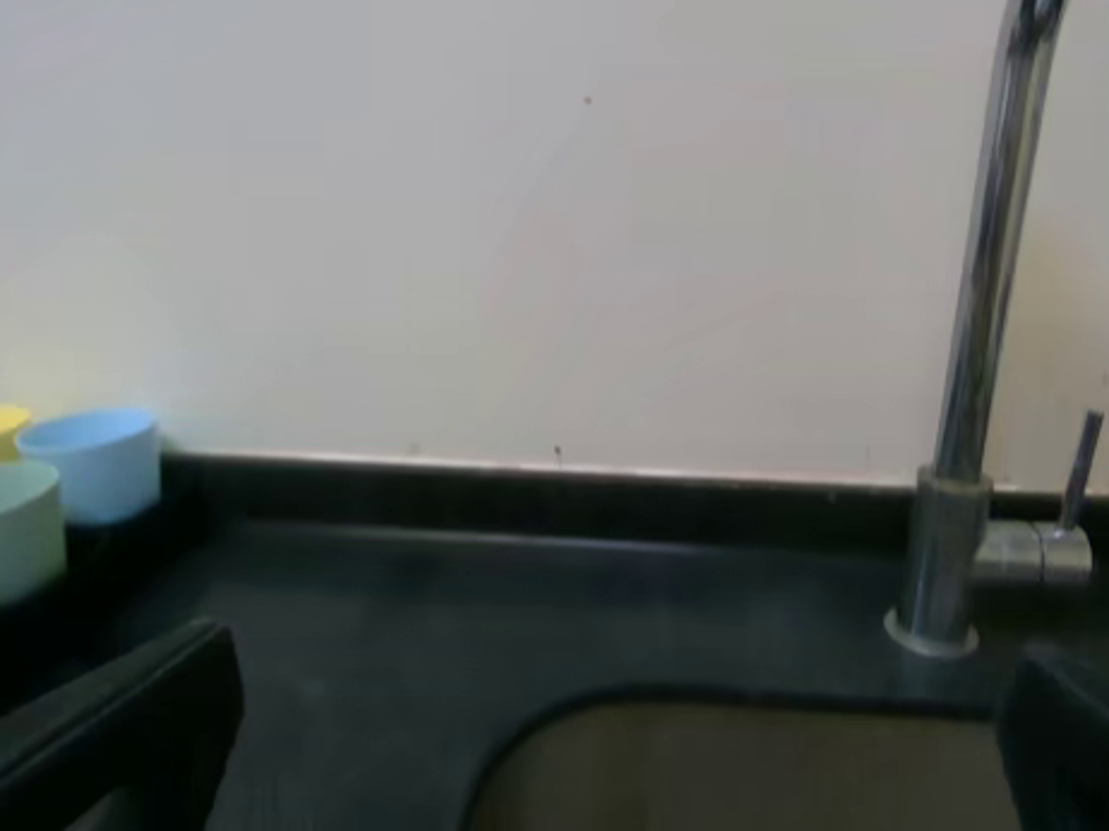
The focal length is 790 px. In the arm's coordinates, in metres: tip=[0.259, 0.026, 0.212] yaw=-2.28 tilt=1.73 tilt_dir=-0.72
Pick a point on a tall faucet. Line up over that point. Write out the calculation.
Tall faucet: pixel (980, 327)
Going straight down, the gripper lands: below the image
Error right in the image ≈ 0.172 m
Error up in the image ≈ 0.307 m
Image right, in the arm's axes = (cos(yaw), sin(yaw)) = (cos(-2.28), sin(-2.28)) = (-0.651, -0.759)
Image up, in the arm's axes = (-sin(yaw), cos(yaw)) = (0.759, -0.651)
Move = error right · image right + error up · image up = 0.172 · (-0.651, -0.759) + 0.307 · (0.759, -0.651) = (0.121, -0.330) m
Target = tip + move = (0.259, 0.026) + (0.121, -0.330) = (0.380, -0.304) m
Distance to move = √(0.121² + (-0.330)²) = 0.351 m
Lined up before moving (within 0.02 m)? 0.351 ≥ 0.02, so no
